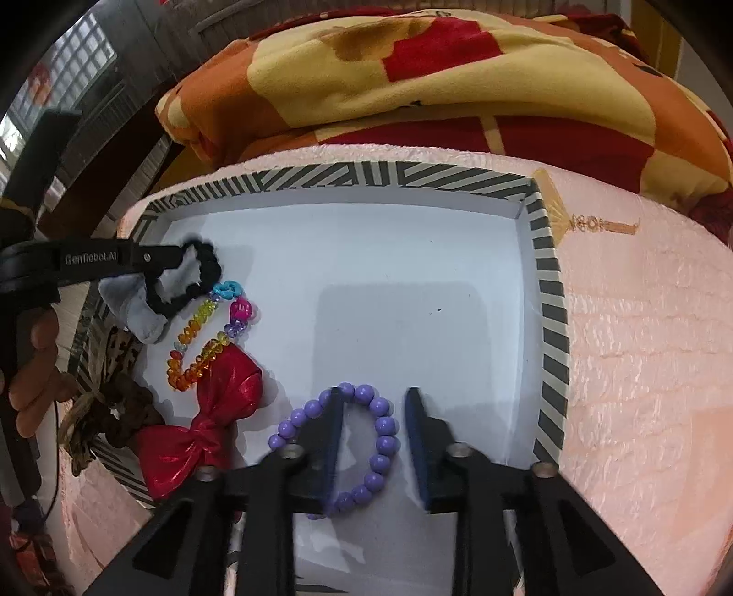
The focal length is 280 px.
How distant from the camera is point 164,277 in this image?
182mm

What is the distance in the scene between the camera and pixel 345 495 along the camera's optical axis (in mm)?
115

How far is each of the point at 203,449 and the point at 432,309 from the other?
14.4 centimetres

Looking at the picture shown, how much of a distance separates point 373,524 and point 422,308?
0.374 ft

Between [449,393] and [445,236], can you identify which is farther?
[445,236]

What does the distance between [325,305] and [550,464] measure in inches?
5.25

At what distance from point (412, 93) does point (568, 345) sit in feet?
0.591

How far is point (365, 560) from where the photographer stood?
10.4 cm

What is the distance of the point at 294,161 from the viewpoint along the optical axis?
17.7 cm

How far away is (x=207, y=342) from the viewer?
15.2cm

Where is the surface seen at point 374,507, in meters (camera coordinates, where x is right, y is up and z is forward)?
(0.003, -0.088, 0.115)

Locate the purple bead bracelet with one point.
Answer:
[362, 449]

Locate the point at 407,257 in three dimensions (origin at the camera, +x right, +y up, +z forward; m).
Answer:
(0.022, 0.038, 0.159)

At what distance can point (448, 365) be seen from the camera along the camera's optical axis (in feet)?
0.439

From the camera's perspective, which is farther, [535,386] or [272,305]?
[272,305]

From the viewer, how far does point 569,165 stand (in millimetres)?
147

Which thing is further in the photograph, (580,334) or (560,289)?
(580,334)

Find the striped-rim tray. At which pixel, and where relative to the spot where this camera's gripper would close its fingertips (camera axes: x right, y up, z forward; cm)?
[548,294], offset (8.2, 5.0, -1.8)

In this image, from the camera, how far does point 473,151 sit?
17.1 centimetres
